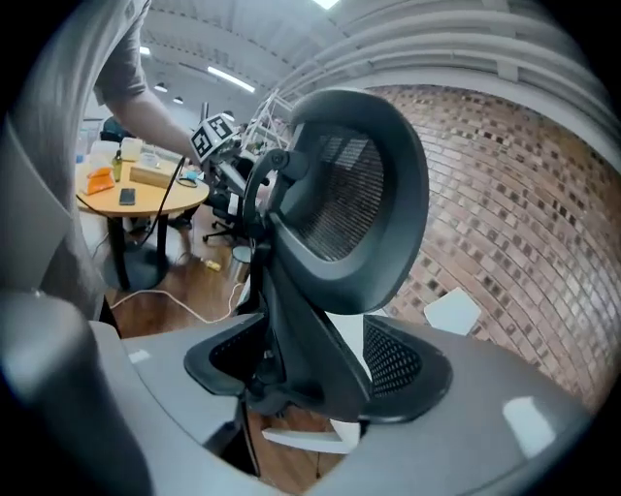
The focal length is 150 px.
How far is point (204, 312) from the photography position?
2.720 feet

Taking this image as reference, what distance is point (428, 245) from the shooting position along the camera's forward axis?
0.608 m

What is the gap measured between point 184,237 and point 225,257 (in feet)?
1.572

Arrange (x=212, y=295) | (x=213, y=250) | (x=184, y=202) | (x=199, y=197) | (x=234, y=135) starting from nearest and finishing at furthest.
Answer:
1. (x=234, y=135)
2. (x=184, y=202)
3. (x=199, y=197)
4. (x=212, y=295)
5. (x=213, y=250)

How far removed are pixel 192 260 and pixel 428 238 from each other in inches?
67.79

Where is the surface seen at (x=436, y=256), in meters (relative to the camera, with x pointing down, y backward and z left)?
(0.052, -0.571, -0.589)

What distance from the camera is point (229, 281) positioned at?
3.837ft

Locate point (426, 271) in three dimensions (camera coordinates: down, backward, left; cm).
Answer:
(12.8, -59.6, -55.3)

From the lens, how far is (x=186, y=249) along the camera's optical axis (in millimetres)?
1129

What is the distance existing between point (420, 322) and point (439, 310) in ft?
0.645

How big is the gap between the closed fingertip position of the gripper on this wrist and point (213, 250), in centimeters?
158.9

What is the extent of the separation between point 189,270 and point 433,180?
1793 mm

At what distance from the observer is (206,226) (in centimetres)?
155.2

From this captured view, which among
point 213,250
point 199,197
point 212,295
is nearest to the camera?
point 199,197

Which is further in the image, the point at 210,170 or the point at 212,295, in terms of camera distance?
the point at 212,295

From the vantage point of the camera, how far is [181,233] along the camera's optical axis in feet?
3.998

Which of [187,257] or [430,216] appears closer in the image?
[430,216]

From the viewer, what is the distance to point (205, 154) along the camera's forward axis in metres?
0.235

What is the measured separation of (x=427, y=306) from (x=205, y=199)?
1.206 metres

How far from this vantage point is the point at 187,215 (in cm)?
126.2

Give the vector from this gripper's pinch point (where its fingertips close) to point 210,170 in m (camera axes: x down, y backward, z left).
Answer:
(-0.223, -0.161, 0.222)

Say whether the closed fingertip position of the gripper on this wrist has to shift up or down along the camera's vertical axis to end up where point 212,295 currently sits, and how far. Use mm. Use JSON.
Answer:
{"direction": "down", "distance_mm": 337}

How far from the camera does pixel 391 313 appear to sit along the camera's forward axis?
67.2cm

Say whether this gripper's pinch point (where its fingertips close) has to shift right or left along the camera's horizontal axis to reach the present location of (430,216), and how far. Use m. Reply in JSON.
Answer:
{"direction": "right", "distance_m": 0.604}

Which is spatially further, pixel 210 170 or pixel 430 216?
pixel 430 216

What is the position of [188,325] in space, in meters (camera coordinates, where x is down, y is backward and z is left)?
(0.508, -0.695, 0.784)

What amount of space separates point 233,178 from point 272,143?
2174mm
